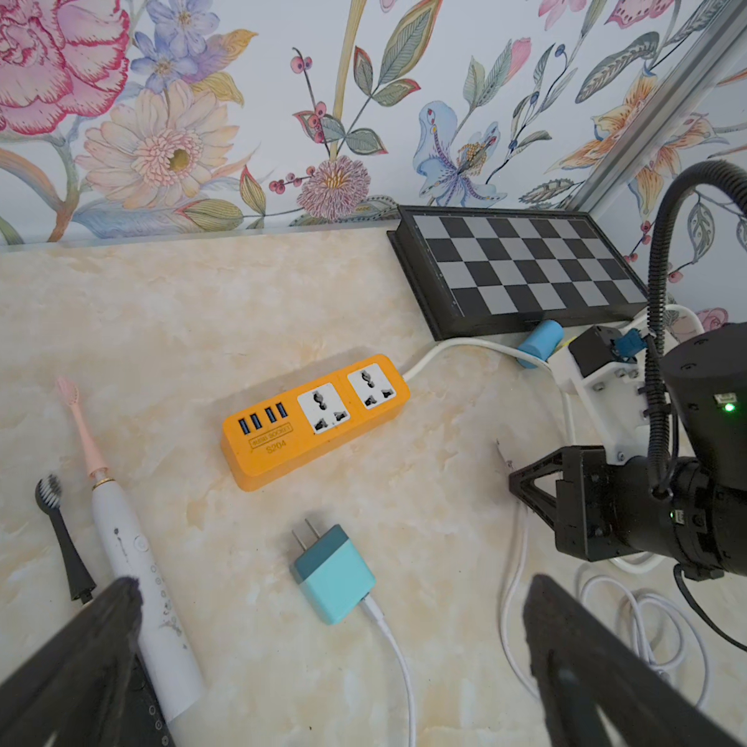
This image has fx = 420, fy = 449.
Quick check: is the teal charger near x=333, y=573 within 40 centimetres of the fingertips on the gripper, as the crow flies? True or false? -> true
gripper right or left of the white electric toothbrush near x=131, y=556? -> right
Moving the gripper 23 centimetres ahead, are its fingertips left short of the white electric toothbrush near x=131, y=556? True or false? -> false
